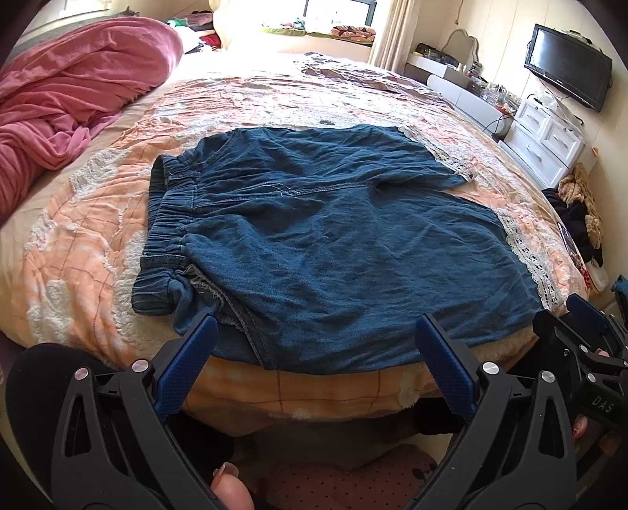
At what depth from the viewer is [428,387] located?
0.558 ft

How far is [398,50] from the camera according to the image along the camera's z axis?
6.347 ft

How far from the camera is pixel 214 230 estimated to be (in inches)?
7.51

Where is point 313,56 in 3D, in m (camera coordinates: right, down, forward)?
(0.001, -1.267, 1.209)

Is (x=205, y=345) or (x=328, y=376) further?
(x=328, y=376)

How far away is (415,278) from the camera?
0.673 feet

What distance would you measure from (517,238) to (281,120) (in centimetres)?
47.1

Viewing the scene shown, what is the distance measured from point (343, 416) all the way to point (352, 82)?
39.65 inches

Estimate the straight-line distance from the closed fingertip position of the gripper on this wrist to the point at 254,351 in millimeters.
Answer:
48

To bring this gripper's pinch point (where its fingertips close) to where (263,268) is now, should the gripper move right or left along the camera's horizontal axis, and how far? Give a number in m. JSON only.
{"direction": "left", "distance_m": 0.035}

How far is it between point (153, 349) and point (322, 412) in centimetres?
13.7

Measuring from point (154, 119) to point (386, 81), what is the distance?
3.248 feet

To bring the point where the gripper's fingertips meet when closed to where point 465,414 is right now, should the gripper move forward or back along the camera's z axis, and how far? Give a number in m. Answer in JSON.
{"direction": "back", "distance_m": 0.079}

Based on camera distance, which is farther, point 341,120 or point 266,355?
point 341,120

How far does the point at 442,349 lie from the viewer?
0.252 ft

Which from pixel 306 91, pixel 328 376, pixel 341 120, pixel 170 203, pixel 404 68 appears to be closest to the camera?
pixel 328 376

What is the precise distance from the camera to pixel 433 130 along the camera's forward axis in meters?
0.54

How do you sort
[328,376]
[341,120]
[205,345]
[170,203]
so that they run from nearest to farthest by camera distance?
[205,345]
[328,376]
[170,203]
[341,120]

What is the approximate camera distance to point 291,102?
1.663ft

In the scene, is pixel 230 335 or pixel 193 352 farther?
pixel 230 335

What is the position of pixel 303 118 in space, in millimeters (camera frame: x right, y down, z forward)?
(-21, -267, 440)

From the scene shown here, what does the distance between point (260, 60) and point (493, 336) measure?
1.45 meters

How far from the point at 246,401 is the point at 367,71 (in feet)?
4.66

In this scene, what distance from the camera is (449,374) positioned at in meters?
0.07

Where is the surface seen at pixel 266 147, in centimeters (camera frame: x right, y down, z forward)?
(-6.2, -13.6, 29.6)

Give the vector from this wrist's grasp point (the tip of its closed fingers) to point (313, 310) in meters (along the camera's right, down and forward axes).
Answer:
(0.000, 0.007, 0.033)

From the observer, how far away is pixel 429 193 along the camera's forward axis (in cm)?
30.7
